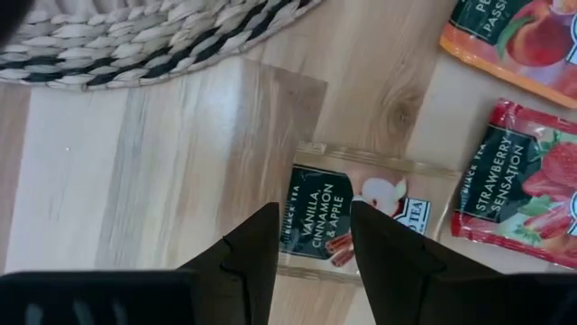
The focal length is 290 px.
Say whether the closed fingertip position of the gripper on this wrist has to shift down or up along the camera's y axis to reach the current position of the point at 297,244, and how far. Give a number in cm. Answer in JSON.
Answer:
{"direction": "down", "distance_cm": 2.0}

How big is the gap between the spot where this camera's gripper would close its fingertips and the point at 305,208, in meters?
0.032

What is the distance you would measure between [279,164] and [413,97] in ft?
0.225

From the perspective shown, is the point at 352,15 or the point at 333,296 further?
the point at 333,296

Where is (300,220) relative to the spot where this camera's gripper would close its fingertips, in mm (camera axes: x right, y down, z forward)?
(-5, 8, 32)

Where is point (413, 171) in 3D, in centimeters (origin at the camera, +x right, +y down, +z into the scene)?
(5.8, 0.3, 13.8)

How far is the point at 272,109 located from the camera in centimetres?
13.4

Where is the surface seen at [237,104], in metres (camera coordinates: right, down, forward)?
(-0.024, -0.028, 0.134)

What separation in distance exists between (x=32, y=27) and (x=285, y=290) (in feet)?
0.542

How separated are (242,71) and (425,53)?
82mm

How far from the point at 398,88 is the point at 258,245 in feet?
0.325

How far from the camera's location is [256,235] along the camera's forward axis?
0.077 metres

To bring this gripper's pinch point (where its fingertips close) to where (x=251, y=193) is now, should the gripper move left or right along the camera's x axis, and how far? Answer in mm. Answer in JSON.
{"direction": "left", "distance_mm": 28}

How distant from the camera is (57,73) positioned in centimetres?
12.8

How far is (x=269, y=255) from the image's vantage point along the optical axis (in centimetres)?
8.2

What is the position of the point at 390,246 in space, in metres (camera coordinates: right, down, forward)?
(0.025, 0.020, 0.072)

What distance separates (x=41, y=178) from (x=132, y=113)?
5.6 centimetres

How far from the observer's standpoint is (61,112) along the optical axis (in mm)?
134

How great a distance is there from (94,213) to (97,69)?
0.224 ft

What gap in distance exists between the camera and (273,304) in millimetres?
149

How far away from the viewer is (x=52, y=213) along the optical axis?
0.142m

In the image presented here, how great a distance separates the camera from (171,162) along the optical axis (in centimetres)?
13.8

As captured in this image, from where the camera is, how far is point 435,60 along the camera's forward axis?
130 millimetres
